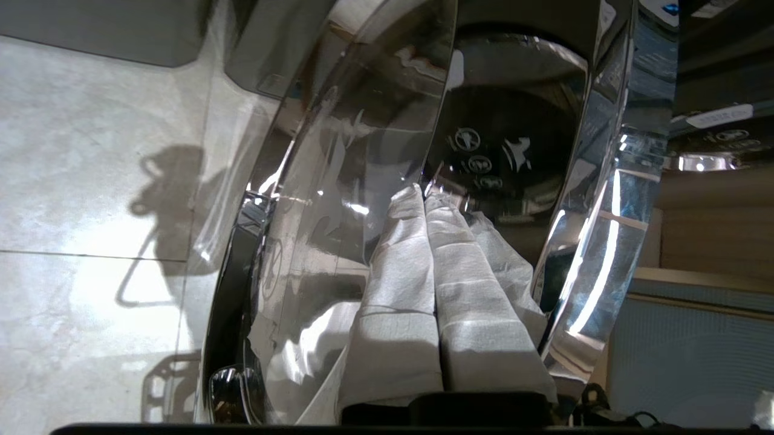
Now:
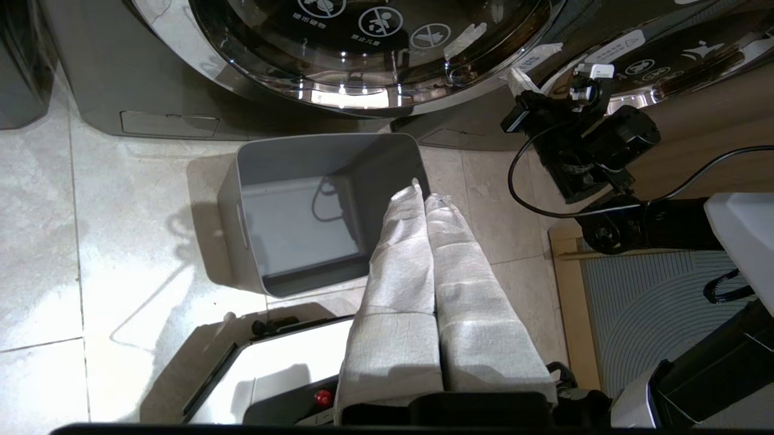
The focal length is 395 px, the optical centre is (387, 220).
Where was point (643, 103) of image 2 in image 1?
[721, 165]
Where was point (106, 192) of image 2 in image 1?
[228, 139]
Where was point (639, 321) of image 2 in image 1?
[657, 367]
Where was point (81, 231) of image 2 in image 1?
[202, 168]
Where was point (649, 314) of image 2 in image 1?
[669, 362]
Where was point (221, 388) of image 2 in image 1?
[309, 334]
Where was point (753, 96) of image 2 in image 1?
out of view
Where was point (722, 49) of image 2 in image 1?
out of view
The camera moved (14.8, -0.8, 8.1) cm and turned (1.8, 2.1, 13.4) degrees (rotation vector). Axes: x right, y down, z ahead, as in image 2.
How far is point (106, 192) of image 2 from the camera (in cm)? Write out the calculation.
Match in image 1: (228, 139)
Lens distortion: small
Corrected for the turn = (228, 139) rotated by (-1.8, -2.1, -13.4) degrees = (199, 192)
Parallax in x = 199 - 106 = 93 px
Pixels from centre = 199 - 387 = -188 px
Depth = (focal length · move right - pixels from centre · move ahead) / parallax = (395 · 14.8 - (-188) · 8.1) / 93 = (5846 - (-1522.8)) / 93 = 7368.8 / 93 = 79.2 cm
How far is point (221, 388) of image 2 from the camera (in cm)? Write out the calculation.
Match in image 1: (309, 334)
Lens distortion: small
Corrected for the turn = (309, 334) rotated by (-1.8, -2.1, -13.4) degrees = (324, 365)
Parallax in x = 324 - 221 = 103 px
Pixels from centre = 324 - 387 = -63 px
Depth = (focal length · move right - pixels from centre · move ahead) / parallax = (395 · 14.8 - (-63) · 8.1) / 103 = (5846 - (-510.3)) / 103 = 6356.3 / 103 = 61.7 cm
